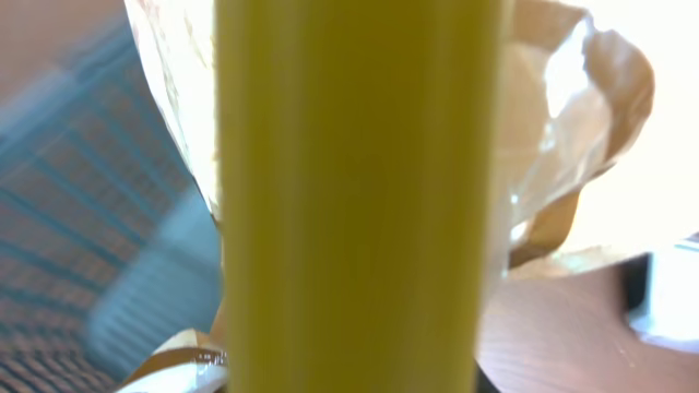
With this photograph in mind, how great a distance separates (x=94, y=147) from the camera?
363mm

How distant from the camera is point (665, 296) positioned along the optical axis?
46.8 centimetres

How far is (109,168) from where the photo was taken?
0.39 metres

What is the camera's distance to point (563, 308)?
522mm

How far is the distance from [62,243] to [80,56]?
0.20 metres

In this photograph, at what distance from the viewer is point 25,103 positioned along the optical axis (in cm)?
29.5

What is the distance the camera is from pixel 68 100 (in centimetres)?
32.1

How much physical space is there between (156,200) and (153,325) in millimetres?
163

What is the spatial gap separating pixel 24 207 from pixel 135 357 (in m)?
0.21

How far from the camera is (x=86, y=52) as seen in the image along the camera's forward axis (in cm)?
32.0

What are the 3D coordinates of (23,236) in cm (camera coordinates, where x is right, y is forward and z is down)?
(-31.2, 33.5, 3.7)

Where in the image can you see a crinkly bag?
[568,121]

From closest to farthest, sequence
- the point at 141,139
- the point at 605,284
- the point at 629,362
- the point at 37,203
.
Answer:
the point at 37,203
the point at 141,139
the point at 629,362
the point at 605,284

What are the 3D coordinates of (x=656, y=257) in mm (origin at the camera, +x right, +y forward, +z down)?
(417, 478, 81)

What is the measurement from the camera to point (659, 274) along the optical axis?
473mm

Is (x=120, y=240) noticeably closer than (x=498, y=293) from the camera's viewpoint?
Yes

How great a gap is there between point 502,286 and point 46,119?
58.3 centimetres
